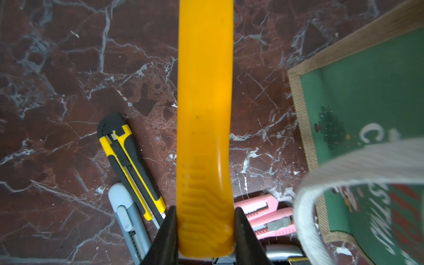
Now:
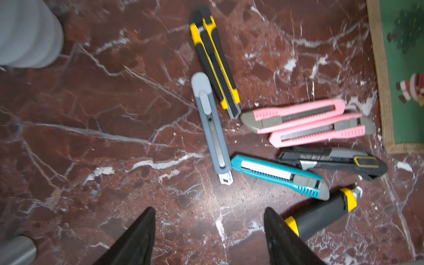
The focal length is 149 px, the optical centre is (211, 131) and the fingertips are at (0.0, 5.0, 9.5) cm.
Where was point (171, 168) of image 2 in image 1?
out of view
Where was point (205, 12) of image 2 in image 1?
[115, 123]
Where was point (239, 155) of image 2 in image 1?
out of view
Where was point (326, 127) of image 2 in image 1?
[259, 227]
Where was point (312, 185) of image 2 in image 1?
out of view
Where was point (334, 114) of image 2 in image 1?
[267, 212]
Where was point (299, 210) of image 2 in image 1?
out of view
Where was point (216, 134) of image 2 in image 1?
[142, 246]
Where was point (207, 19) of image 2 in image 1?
[117, 131]
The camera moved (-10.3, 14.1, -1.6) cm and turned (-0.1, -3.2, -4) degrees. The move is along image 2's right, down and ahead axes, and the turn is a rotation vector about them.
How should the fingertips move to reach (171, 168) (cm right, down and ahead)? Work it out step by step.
Same point in image 1: out of view, so can't triangulate
Depth ≈ 23.8 cm
Right of the camera ≈ -6.3 cm
Down from the camera ≈ 5.5 cm
Offset = (right, down, depth) − fingertips = (-6.3, 5.5, 23.8) − (0.0, 5.0, 9.5) = (-6.3, 0.5, 14.3) cm
Between the fingers? no
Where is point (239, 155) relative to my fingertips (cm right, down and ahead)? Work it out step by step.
Same point in image 1: out of view, so can't triangulate
Depth ≈ 22.9 cm
Right of the camera ≈ 4.3 cm
Down from the camera ≈ 3.5 cm
Offset = (right, down, depth) − fingertips = (4.3, 3.5, 22.9) − (0.0, 5.0, 9.5) = (4.3, -1.5, 13.4) cm
Between the fingers? no
